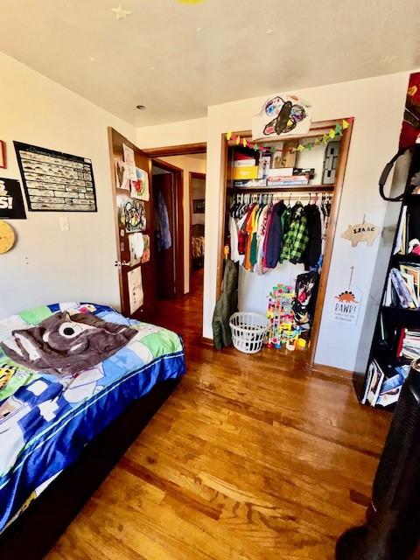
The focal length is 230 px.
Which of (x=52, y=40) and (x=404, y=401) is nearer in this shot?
(x=404, y=401)

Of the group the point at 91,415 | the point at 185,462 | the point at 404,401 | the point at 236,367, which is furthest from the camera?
the point at 236,367

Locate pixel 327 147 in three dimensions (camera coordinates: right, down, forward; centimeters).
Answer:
(101, -114, 201)

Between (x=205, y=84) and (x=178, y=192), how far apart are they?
5.91 ft

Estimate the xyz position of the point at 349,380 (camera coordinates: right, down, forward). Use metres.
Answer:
(1.21, 0.87, 2.02)

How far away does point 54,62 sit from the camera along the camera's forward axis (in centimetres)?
150

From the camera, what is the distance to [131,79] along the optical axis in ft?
5.44

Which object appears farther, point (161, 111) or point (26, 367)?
point (161, 111)

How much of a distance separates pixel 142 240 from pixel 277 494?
231cm

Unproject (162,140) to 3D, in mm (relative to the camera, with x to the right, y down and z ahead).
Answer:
(-505, -1477, 2479)

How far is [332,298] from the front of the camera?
199 cm

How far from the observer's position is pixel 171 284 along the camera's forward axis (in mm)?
3812

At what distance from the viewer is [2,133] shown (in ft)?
4.91

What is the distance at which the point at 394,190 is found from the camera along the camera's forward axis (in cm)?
164

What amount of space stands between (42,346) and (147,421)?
2.64 feet

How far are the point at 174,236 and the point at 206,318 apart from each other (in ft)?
5.22

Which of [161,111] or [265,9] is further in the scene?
[161,111]

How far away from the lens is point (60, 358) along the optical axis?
128 cm

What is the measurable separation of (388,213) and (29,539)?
2.56m

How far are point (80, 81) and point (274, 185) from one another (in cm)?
171

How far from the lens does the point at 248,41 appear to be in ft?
4.24

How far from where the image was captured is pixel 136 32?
4.09ft

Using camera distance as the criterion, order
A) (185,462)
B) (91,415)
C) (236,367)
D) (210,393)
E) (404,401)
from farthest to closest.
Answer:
(236,367) > (210,393) > (185,462) > (91,415) > (404,401)
